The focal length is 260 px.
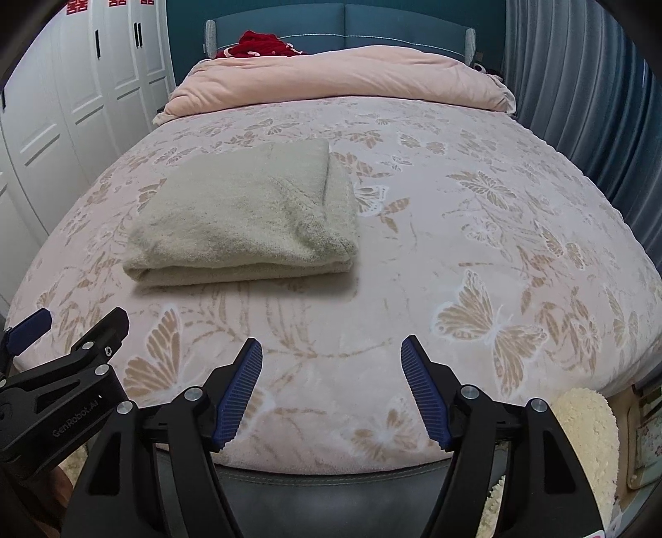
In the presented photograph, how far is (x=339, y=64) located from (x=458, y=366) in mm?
1121

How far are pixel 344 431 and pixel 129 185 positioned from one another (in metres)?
0.614

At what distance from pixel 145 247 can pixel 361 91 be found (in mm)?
995

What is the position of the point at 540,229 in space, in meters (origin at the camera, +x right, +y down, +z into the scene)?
(0.343, -0.080, 0.317)

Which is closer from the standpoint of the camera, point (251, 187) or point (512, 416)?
point (512, 416)

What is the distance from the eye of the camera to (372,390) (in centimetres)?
18.2

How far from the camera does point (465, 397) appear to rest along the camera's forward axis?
0.069 m

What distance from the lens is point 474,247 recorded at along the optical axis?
28.0cm

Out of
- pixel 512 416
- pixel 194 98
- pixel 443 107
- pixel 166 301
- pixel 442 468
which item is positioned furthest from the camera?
pixel 443 107

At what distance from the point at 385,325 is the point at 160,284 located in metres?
0.230

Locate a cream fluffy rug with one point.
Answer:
(588,434)

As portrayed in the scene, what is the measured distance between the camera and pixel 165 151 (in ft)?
1.698

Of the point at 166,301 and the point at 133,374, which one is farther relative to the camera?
the point at 166,301

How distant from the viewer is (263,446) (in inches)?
6.12

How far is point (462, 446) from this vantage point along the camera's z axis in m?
0.051

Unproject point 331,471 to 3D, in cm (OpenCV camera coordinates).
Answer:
(-0.1, 14.0, 14.8)

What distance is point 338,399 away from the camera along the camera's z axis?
17.8 cm

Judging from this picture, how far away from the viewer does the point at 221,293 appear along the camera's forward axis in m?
0.233
